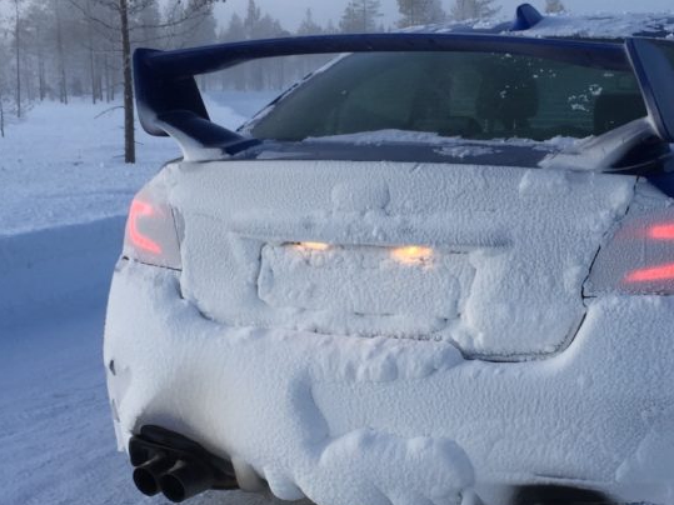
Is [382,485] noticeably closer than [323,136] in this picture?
Yes

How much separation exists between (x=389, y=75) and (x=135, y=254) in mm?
1023

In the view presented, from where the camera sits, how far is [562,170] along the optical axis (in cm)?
251

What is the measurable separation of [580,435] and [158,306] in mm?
1160

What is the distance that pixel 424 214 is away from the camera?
2564mm

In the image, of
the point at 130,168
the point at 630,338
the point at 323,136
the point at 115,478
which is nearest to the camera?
the point at 630,338

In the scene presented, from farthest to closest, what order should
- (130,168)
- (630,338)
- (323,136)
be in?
(130,168), (323,136), (630,338)

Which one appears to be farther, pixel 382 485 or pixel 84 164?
pixel 84 164

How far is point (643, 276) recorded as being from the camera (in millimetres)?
2410

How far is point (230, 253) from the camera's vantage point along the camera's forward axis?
9.21 ft

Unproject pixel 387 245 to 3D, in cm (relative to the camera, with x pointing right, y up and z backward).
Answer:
(12, 2, -260)

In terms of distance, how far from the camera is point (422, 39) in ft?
9.28

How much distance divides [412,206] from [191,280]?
2.13 ft

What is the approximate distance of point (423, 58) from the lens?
3.53m

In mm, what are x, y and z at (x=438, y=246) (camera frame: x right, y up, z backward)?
(237, 13, -2543)

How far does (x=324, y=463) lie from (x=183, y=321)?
0.54 meters

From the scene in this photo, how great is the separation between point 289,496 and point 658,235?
1125mm

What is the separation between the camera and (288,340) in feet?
8.74

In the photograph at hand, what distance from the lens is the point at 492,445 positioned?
2448 mm

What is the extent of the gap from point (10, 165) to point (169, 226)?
23.6 metres

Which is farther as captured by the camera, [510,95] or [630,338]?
[510,95]

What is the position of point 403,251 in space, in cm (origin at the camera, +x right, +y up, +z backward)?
(16, 0, -258)

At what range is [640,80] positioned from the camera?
97.3 inches
